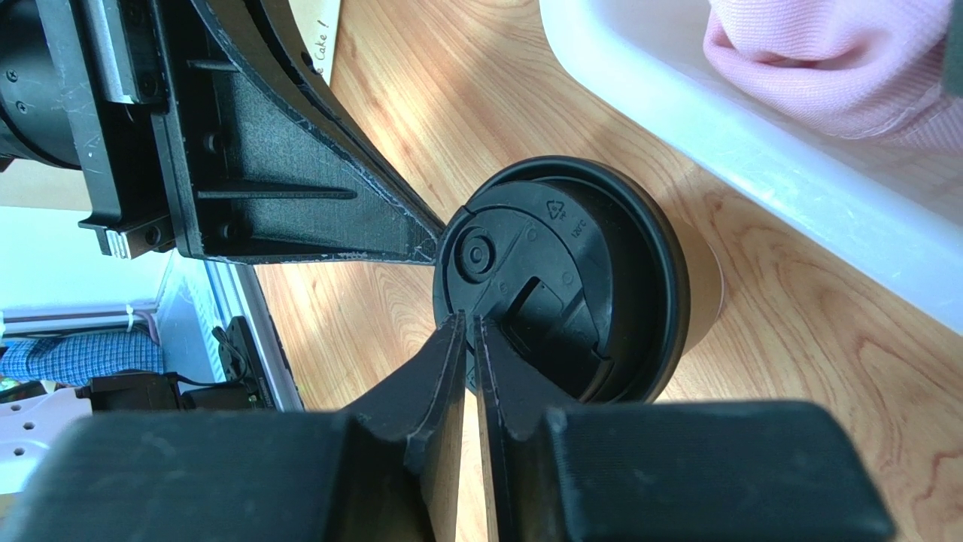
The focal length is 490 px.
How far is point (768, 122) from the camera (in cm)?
10.0
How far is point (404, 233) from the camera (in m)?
0.165
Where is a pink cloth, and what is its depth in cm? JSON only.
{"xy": [837, 59], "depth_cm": 10.0}
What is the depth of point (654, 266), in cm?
12.8
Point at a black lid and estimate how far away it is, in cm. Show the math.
Pixel: (560, 264)
Edge pixels: (459, 209), (685, 333)
Span in the image = √((685 − 459)² + (333 − 209)²) = 258 px
Physical span ≈ 7.6 cm
Distance = focal length × physical span / span in the image = 490 × 7.6 / 258 = 14.4 cm
